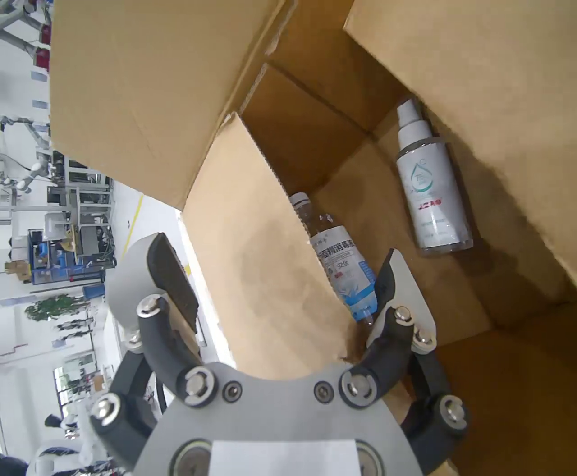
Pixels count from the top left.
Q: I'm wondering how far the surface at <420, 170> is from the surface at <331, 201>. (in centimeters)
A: 10.9 centimetres
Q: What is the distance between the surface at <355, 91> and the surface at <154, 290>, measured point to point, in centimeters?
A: 20.8 centimetres
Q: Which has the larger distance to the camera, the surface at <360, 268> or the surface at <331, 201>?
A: The surface at <331, 201>
